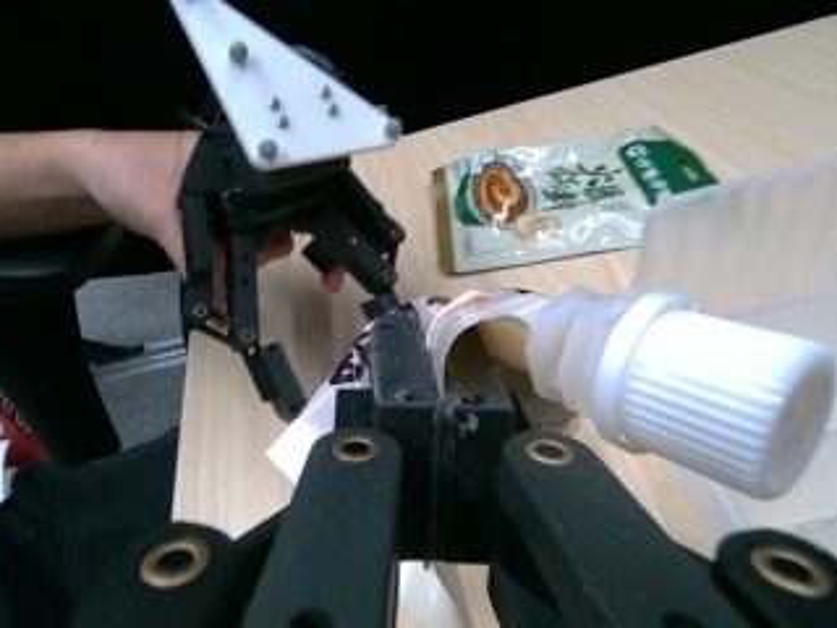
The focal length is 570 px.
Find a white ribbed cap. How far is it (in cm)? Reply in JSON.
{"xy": [715, 385], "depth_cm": 7.4}
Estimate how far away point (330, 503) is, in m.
0.06
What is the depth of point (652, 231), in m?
0.23
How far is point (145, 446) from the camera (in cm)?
35.2
